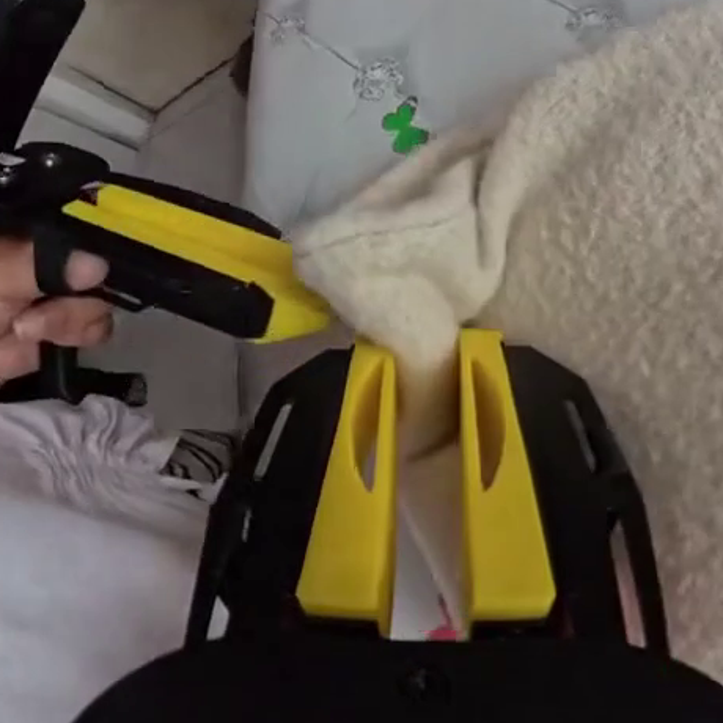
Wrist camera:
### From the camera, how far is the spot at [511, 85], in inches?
9.1

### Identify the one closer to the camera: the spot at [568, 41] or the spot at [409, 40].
spot at [568, 41]

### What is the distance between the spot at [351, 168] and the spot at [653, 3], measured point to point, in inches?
9.4

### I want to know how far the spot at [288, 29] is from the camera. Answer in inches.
13.1

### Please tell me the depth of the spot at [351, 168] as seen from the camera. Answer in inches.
11.2

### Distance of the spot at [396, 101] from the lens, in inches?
10.7

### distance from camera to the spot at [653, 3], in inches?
7.3

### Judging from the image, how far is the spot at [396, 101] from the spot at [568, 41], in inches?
4.8

